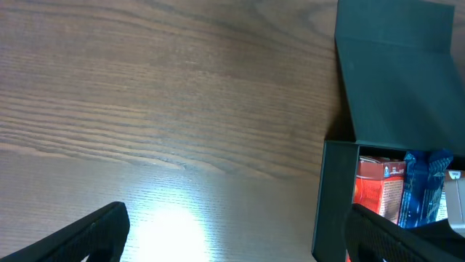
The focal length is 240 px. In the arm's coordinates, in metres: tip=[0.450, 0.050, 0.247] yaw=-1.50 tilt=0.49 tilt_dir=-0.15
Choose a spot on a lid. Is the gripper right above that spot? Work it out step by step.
Lid: at (405, 92)
Where the gripper would land: (212, 156)
Offset right in the picture ~ 0.271 m
Offset up in the picture ~ 0.097 m
Picture right, in the arm's axes = (cos(yaw), sin(yaw)) = (cos(-1.50), sin(-1.50)) = (0.071, -0.997)
Picture up, in the arm's axes = (-sin(yaw), cos(yaw)) = (0.997, 0.071)
Move = offset right * picture right + offset up * picture up = 0.271 * (0.071, -0.997) + 0.097 * (0.997, 0.071) = (0.116, -0.263) m
Target = tip + move = (0.450, 0.050) + (0.116, -0.263) = (0.566, -0.213) m
Distance to move = sqrt(0.116**2 + (-0.263)**2) = 0.287 m
Lined up (within 0.02 m)? 0.287 >= 0.02, so no
